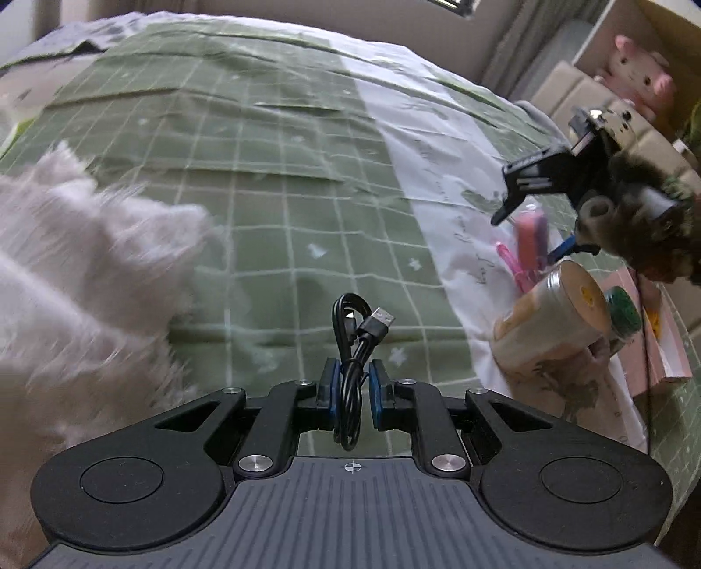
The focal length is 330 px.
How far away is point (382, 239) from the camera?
310mm

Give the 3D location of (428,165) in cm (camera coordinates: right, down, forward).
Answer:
(11.1, -17.7, 43.6)

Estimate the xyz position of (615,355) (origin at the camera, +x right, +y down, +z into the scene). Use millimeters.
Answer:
(383, 97, 353)

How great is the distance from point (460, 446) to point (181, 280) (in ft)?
0.413

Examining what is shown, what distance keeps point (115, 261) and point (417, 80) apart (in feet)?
2.728

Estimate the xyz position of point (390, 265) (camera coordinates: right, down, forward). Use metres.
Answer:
(0.035, -0.021, 0.294)

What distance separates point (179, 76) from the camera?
379 mm

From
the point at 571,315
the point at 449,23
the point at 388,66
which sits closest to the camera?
the point at 571,315

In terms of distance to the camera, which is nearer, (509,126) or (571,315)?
(571,315)

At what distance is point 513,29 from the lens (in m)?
1.320

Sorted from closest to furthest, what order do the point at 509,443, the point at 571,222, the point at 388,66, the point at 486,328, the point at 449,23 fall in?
the point at 509,443 < the point at 486,328 < the point at 571,222 < the point at 388,66 < the point at 449,23

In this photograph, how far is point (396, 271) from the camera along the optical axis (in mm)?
292

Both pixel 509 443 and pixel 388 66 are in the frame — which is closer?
pixel 509 443

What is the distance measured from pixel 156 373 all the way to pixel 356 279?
0.176 meters

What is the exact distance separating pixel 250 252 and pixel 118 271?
13.7 centimetres

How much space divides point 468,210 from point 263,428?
1.298ft

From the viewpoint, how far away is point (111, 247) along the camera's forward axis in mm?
114

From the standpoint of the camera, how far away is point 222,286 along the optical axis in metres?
0.219

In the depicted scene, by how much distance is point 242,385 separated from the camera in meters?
0.187

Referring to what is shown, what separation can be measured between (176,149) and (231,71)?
264 mm

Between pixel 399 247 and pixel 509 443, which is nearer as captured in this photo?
pixel 509 443

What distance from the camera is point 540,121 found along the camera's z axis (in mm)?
1004

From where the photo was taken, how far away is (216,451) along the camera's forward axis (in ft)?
0.225
